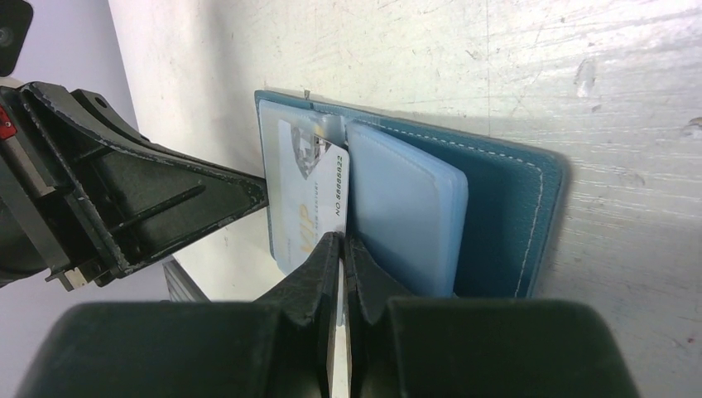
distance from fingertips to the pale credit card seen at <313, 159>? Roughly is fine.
About 36 millimetres
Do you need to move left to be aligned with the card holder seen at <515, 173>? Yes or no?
No
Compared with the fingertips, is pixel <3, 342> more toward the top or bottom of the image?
Bottom
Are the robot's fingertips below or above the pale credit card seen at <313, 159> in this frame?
Below
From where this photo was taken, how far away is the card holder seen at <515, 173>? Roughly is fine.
About 89 millimetres
